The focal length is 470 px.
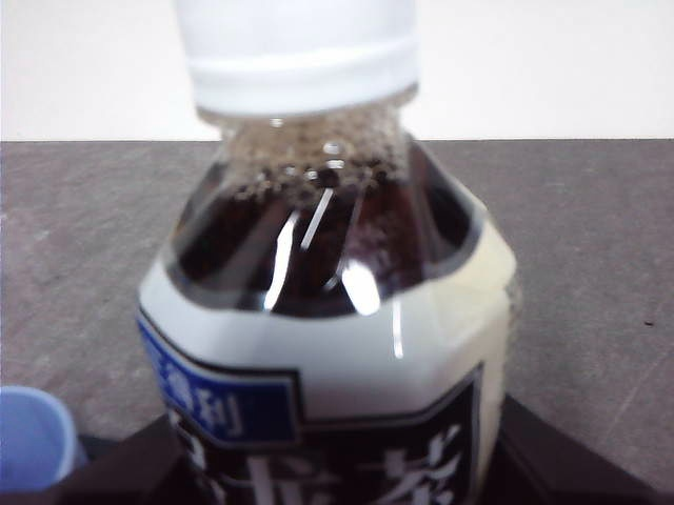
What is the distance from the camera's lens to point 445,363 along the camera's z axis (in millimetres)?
67

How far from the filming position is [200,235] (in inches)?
2.96

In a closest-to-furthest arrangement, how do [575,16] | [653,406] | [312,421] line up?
[312,421] → [653,406] → [575,16]

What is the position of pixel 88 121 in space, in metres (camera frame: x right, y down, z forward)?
(-0.338, -0.171, 0.629)

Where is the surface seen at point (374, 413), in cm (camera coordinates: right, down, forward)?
(0.4, 2.1, 6.2)

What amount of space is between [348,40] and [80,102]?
66.1cm

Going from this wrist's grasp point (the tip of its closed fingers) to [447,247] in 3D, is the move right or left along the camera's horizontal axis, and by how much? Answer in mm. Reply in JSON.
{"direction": "right", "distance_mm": 20}

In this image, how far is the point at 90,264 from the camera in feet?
1.42

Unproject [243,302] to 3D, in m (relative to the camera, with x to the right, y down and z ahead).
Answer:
(-0.014, 0.007, 0.063)

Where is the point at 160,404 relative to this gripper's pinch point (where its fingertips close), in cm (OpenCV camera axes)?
(-11.5, 6.5, 17.2)

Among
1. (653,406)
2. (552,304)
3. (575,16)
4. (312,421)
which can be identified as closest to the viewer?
(312,421)

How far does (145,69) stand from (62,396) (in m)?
0.41

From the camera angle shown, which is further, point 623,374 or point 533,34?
point 533,34

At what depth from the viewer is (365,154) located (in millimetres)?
80

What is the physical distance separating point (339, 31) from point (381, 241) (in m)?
0.03

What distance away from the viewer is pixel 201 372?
6.2 centimetres

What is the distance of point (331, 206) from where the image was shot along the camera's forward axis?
72 mm

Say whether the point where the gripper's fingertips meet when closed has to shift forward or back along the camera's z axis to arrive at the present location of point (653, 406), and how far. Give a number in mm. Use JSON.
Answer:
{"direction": "forward", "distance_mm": 138}

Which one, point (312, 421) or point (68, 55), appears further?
point (68, 55)

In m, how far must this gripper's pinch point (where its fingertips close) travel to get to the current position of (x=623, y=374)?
0.23

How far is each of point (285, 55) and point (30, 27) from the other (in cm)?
66.3

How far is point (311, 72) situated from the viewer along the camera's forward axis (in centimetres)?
7.2

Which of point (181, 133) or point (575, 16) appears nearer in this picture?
point (575, 16)

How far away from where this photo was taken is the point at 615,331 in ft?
1.01

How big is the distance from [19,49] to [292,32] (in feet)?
2.25

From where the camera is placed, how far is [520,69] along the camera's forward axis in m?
0.49
